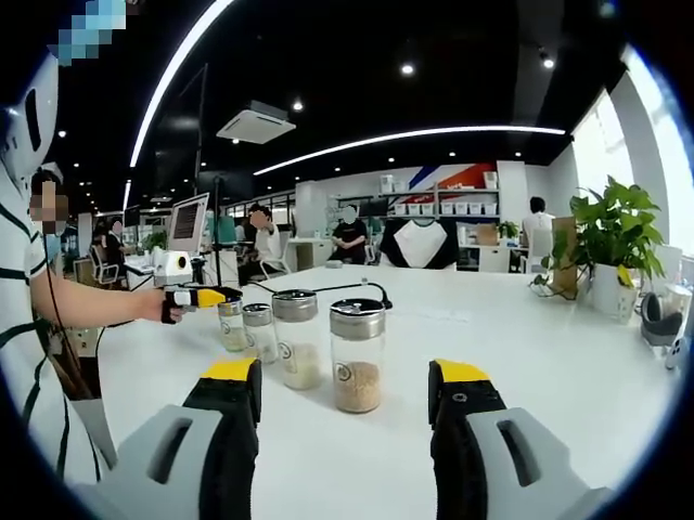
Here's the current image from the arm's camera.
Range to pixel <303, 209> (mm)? 5617 mm, roughly.
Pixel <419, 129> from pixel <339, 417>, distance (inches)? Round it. I'd say 157 in.
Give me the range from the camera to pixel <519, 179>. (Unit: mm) Looks like 3632 mm.
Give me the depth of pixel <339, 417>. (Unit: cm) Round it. I'd estimate 20 cm.
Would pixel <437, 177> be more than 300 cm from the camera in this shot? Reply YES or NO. YES
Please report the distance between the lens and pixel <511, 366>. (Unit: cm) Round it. About 24 cm from the camera.
